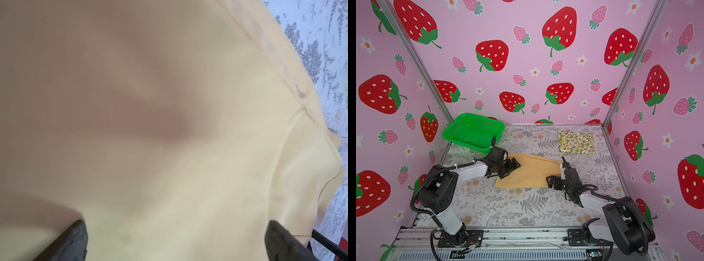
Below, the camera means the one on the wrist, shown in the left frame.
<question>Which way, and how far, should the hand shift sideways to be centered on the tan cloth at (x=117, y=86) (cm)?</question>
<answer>Left by 3 cm.</answer>
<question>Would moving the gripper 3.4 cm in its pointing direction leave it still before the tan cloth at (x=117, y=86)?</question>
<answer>No.</answer>
